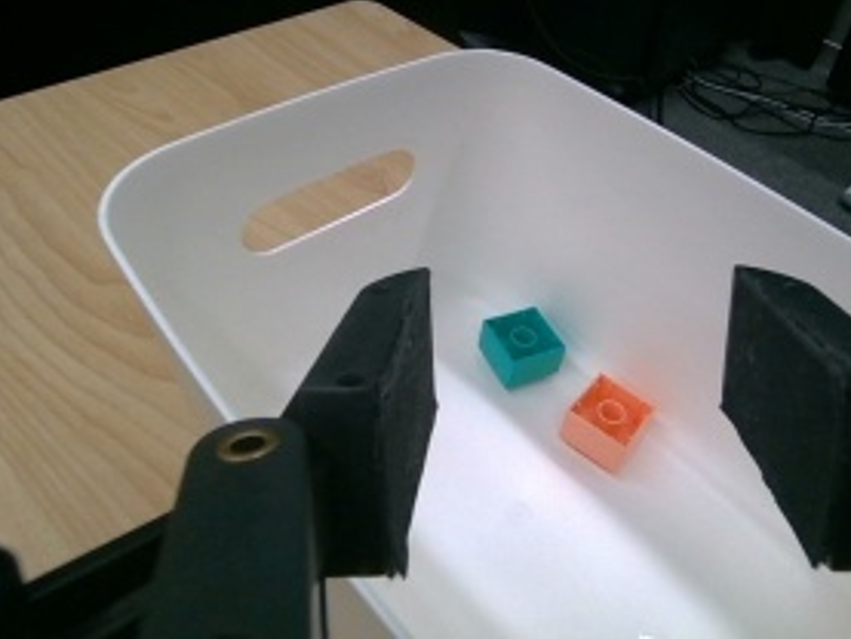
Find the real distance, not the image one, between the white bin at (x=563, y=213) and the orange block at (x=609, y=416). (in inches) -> It comes to 3.8 in.
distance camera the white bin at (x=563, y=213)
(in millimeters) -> 307 mm, roughly.
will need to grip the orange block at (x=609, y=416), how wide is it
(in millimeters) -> About 30 mm across.
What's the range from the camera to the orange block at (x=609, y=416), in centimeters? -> About 30.7 cm.
